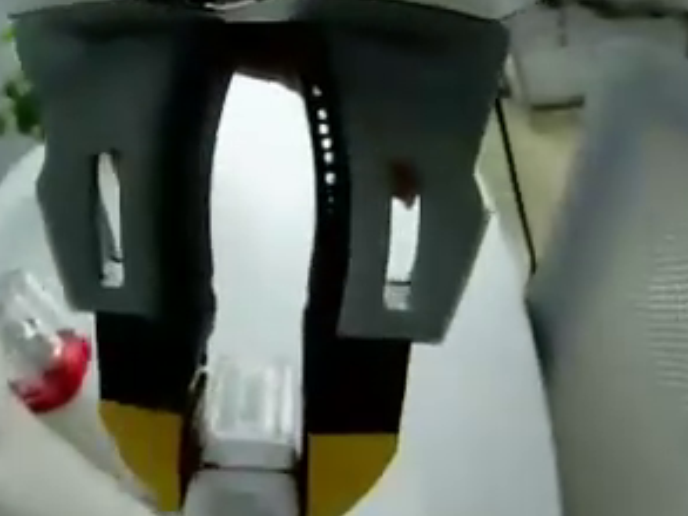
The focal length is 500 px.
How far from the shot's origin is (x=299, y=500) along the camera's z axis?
113 mm

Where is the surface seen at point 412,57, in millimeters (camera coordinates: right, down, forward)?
(13, -33, 78)

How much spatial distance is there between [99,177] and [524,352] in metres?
0.245

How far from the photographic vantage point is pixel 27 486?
0.136m

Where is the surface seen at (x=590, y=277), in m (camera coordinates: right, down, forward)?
(0.132, 0.004, 0.243)

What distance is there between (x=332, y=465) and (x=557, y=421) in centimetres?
18.3

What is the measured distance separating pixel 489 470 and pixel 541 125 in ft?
6.737

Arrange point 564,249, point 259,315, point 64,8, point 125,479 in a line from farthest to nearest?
1. point 259,315
2. point 564,249
3. point 125,479
4. point 64,8

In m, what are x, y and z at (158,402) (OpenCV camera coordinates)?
(-0.040, 0.031, 0.100)

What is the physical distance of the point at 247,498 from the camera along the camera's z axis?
0.346ft

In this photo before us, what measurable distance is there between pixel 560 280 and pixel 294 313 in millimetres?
183

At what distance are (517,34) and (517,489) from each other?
2.084m

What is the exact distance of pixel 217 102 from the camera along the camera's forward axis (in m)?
0.088

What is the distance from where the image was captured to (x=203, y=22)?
75mm

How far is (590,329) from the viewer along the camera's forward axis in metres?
0.242

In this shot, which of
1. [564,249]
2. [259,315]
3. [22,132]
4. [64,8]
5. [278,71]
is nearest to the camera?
[64,8]

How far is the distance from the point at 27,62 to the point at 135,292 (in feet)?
0.166

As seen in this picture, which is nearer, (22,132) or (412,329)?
(412,329)

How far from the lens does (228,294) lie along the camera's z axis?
39.4 centimetres

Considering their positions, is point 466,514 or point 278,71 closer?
point 278,71

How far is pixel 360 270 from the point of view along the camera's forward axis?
0.309 feet

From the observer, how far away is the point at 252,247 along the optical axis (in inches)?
17.17

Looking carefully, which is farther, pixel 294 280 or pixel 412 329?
pixel 294 280
